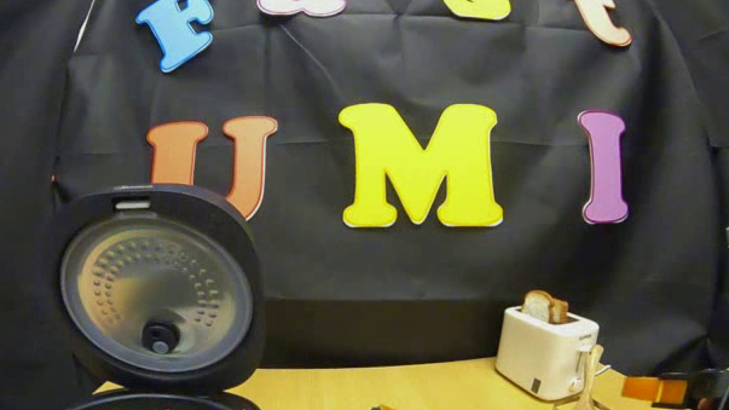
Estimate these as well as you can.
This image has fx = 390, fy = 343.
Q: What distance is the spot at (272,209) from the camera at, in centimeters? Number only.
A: 76.2
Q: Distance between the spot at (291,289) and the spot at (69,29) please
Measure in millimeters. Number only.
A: 1026
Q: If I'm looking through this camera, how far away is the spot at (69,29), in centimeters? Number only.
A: 74.0
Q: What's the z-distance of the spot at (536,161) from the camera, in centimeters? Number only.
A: 74.5
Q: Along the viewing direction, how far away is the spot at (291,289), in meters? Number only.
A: 0.744
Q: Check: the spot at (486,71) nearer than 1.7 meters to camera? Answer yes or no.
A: yes
